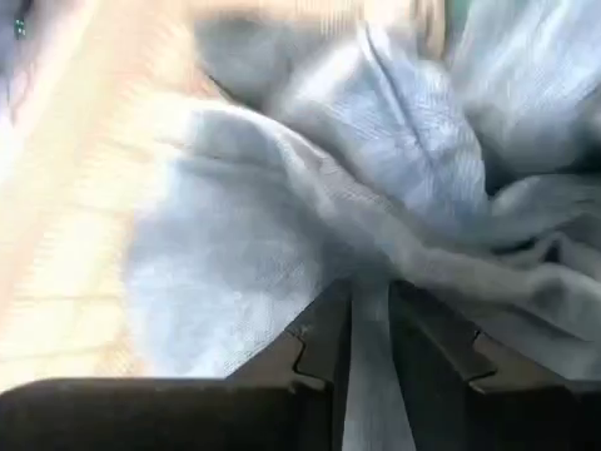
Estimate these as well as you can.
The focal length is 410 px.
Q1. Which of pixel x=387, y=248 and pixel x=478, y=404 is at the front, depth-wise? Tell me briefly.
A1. Pixel x=478, y=404 is closer to the camera.

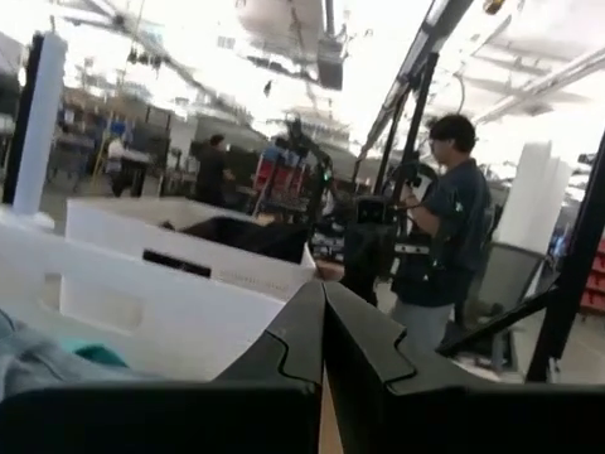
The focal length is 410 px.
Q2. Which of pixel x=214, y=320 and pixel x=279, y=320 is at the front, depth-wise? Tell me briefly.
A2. Pixel x=279, y=320 is closer to the camera.

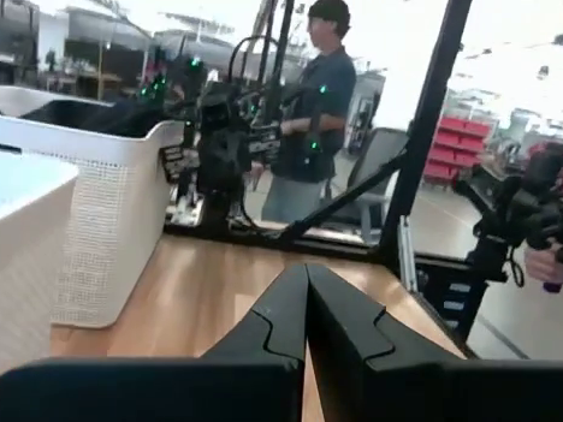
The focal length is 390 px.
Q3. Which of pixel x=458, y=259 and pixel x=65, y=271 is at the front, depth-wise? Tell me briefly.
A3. Pixel x=65, y=271 is closer to the camera.

